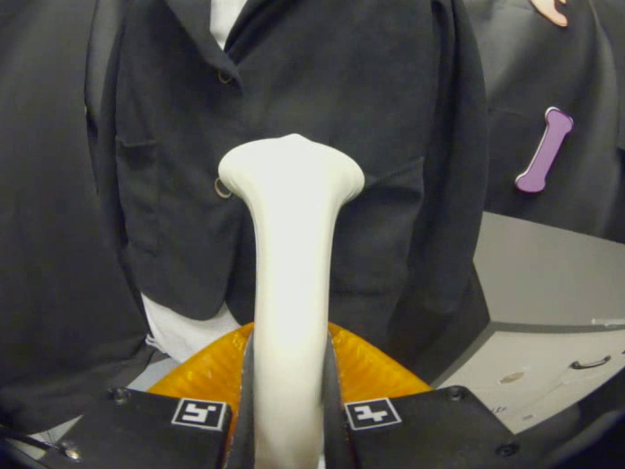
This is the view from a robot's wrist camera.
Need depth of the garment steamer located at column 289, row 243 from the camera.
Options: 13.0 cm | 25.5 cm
13.0 cm
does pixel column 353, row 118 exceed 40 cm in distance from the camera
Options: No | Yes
No
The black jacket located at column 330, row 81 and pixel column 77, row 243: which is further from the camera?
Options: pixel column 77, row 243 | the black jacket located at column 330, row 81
pixel column 77, row 243
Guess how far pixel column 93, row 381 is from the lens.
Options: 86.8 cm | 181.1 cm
86.8 cm
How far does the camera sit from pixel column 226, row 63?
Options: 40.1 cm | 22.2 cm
22.2 cm
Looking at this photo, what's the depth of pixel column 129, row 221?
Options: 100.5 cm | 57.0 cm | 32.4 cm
32.4 cm
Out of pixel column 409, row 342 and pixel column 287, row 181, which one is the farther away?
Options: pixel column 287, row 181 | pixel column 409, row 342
pixel column 409, row 342
